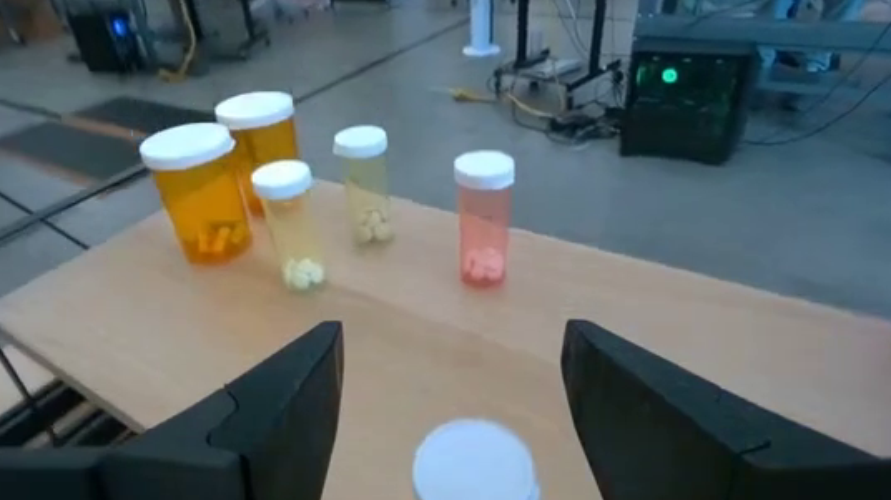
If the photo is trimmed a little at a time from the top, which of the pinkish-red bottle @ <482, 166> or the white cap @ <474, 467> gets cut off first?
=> The pinkish-red bottle.
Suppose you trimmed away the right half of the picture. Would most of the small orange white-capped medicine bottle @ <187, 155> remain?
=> Yes.
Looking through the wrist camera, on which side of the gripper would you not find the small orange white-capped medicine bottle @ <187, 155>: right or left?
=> Right.
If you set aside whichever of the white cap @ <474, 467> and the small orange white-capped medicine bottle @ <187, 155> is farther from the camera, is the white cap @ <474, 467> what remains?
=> Yes.
